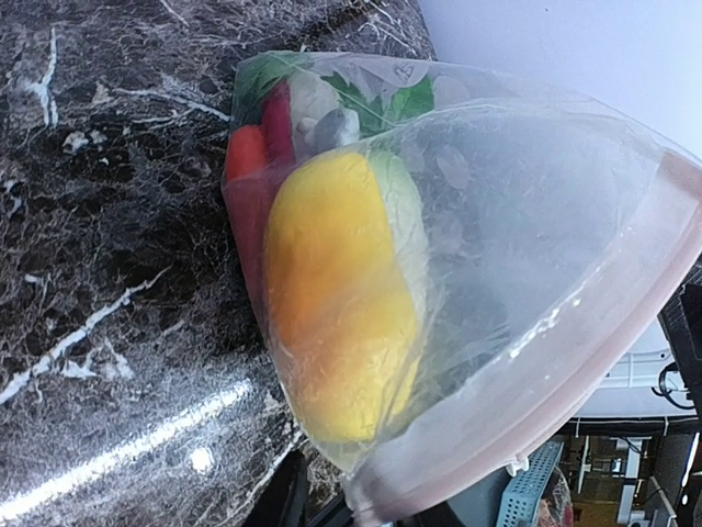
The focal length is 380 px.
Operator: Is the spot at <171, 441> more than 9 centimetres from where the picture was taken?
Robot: Yes.
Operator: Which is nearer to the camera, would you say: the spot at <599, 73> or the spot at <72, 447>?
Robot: The spot at <72, 447>.
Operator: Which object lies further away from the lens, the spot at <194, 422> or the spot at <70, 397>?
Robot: The spot at <194, 422>.
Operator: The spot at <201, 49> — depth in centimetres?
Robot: Approx. 24.3 centimetres.
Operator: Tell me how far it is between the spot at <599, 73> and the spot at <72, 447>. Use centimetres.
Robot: Approx. 83.2 centimetres.
